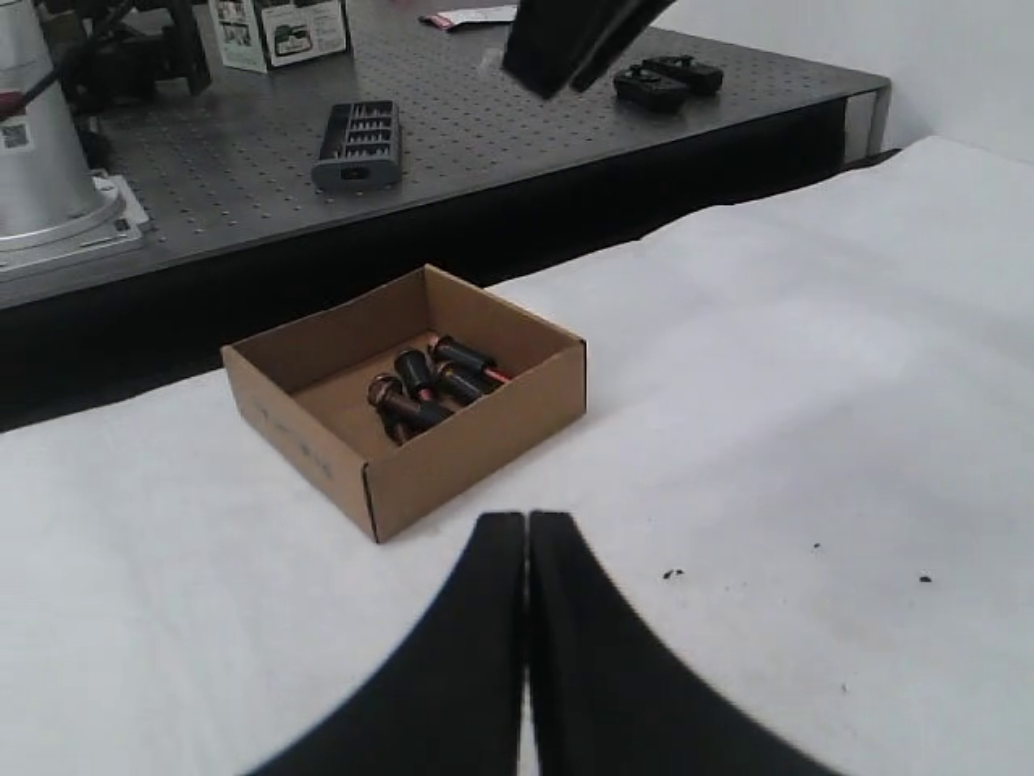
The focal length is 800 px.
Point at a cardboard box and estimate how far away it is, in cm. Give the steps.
Pixel: (299, 375)
Endpoints: (286, 456), (518, 309)
Size in the image = √((518 − 286)² + (456 − 309)²) = 275 px
Actual size ≈ 15.3 cm
Distance from the camera = focal length × actual size / size in the image = 800 × 15.3 / 275 = 44.5 cm
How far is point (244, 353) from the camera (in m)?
0.455
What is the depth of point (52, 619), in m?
0.349
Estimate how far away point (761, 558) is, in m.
0.361
